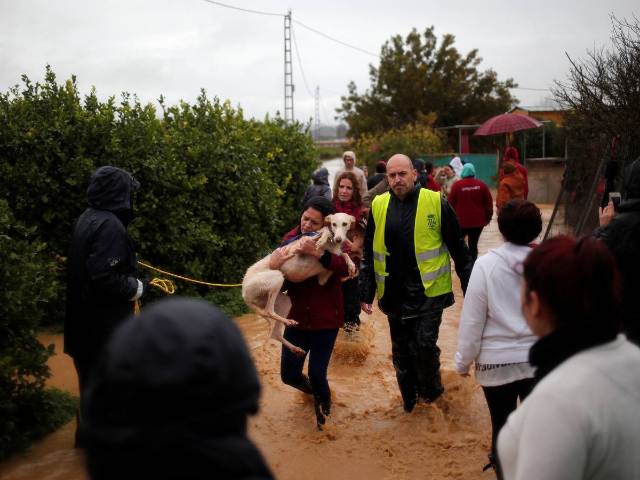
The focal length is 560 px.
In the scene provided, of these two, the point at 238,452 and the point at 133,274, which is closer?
the point at 238,452

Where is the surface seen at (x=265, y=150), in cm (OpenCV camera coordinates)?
(-124, -205, 1278)

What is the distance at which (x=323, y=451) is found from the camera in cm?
490

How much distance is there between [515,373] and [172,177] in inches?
240

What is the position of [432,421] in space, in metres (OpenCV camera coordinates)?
(1.04, 1.68, 5.19)

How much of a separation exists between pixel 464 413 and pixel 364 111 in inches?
1619

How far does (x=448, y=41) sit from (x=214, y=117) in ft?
123

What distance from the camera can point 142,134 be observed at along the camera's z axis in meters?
8.10

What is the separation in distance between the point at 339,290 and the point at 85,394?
371cm

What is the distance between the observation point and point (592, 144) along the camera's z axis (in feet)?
34.6

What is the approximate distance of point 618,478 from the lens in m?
1.77

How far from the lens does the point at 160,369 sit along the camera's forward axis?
1.24 meters

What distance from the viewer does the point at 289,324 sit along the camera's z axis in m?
4.74

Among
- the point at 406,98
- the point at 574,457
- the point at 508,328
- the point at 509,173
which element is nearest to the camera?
the point at 574,457

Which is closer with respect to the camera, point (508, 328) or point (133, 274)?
point (508, 328)

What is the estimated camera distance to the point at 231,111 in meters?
10.3

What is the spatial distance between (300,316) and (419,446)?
1535 millimetres

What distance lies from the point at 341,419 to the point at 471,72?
42.3 m

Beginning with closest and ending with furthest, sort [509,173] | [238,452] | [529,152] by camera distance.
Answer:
1. [238,452]
2. [509,173]
3. [529,152]

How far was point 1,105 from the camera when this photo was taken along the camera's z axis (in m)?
7.40

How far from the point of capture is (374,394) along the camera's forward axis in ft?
19.8

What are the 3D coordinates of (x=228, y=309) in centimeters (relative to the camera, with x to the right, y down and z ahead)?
(-147, 111, 890)

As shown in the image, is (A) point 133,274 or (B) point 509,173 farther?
(B) point 509,173
